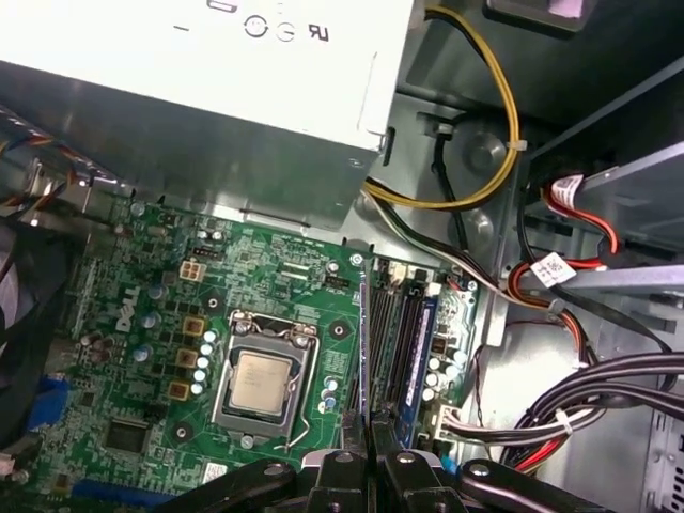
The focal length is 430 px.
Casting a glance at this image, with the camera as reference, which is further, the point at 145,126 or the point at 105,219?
the point at 105,219

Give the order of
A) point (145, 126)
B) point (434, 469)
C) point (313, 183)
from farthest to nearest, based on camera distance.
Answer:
point (313, 183), point (145, 126), point (434, 469)

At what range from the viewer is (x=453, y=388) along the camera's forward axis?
0.245 meters

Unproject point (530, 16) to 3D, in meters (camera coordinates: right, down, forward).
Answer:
(0.057, -0.074, 0.126)

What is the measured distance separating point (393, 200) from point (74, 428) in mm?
218

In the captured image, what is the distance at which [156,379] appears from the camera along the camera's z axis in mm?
239

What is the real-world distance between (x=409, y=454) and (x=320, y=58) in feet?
0.355

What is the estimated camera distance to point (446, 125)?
0.271m

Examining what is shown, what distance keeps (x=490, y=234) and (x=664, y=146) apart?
0.117m

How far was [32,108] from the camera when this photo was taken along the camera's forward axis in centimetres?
14.5

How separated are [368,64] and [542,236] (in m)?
0.200

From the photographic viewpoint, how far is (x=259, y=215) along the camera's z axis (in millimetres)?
257

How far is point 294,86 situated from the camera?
0.375ft

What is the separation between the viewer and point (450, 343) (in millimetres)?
252

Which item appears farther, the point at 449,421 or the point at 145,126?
the point at 449,421

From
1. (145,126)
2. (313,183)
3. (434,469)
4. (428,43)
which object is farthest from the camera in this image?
(428,43)

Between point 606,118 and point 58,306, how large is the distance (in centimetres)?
27.3

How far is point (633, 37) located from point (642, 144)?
0.046 m

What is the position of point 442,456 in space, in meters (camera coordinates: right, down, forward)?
(0.059, 0.112, 0.242)

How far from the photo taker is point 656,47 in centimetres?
18.0

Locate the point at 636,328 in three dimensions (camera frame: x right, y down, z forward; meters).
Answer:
(0.137, 0.031, 0.194)

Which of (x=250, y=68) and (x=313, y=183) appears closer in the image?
(x=250, y=68)

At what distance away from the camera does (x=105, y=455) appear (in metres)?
0.234
